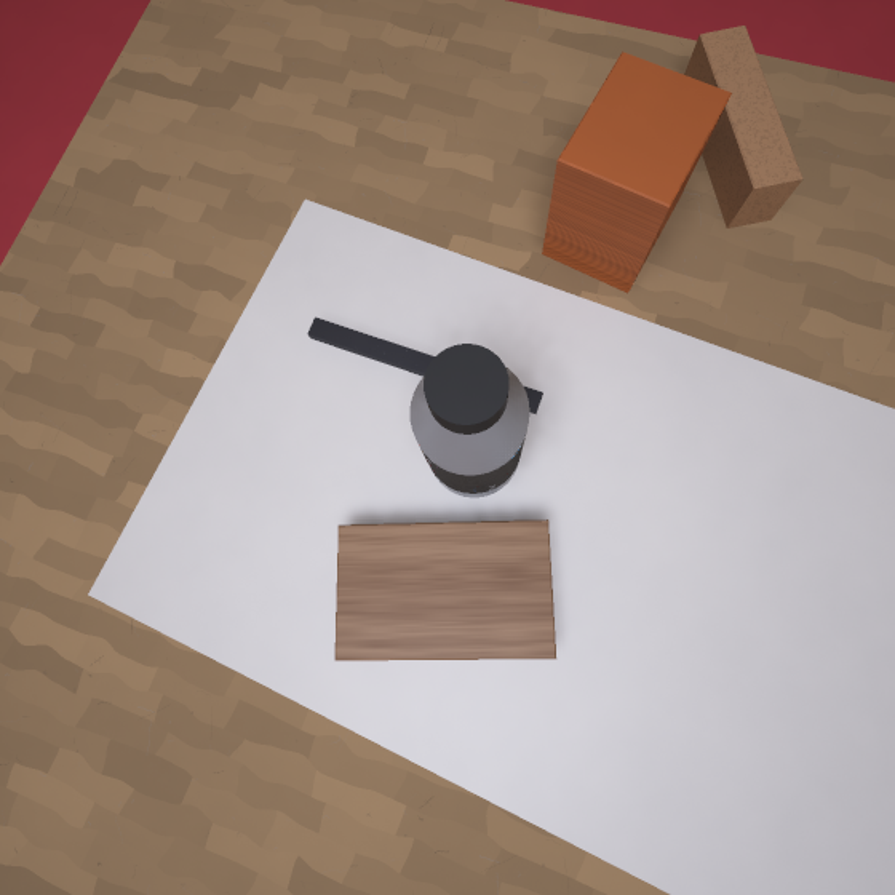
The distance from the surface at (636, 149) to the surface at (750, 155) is 8.6 cm.
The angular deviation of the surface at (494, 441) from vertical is 28 deg.
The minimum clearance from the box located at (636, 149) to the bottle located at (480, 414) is 9.7 cm.
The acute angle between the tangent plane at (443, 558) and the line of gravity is 90 deg.
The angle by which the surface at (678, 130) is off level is 0 deg.
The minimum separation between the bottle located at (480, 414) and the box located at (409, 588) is 1.4 cm.
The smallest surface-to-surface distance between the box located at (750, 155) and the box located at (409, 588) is 19.9 cm.
